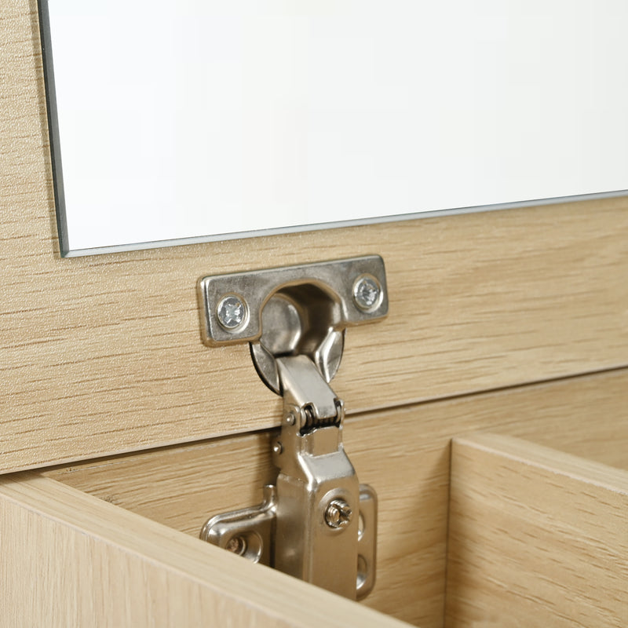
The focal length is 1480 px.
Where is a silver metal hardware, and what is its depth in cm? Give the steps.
Pixel: (310, 423)
Edge pixels: (291, 268), (315, 583)
Span in the image = √((315 - 291)² + (583 - 268)²) = 316 px
True span ≈ 10.6 cm
Distance = focal length · true span / span in the image = 1480 · 10.6 / 316 = 49.6 cm
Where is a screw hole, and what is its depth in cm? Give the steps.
Pixel: (246, 545)
Edge pixels: (226, 542), (262, 549)
Span in the image = √((262 - 226)² + (549 - 542)²) = 37 px
True span ≈ 1.2 cm
Distance = focal length · true span / span in the image = 1480 · 1.2 / 37 = 48.0 cm
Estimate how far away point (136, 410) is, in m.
0.472
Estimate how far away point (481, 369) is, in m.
0.542
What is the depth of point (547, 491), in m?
0.505
